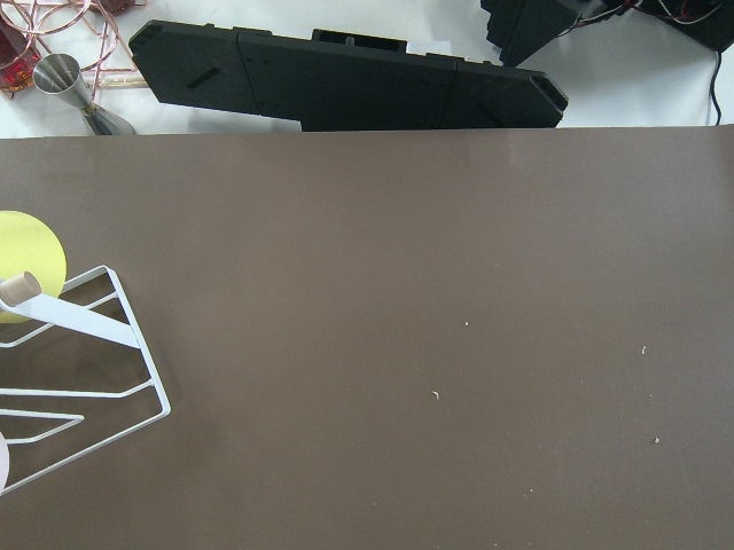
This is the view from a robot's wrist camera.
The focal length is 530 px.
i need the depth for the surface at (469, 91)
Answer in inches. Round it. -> 18 inches
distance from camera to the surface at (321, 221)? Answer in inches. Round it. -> 18 inches
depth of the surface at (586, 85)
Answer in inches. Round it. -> 25 inches
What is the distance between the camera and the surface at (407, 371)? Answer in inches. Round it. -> 17 inches
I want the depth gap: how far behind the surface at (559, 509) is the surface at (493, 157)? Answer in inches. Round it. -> 3 inches
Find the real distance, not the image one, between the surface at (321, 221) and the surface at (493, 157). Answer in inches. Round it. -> 7 inches
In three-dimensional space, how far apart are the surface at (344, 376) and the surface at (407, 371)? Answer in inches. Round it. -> 2 inches
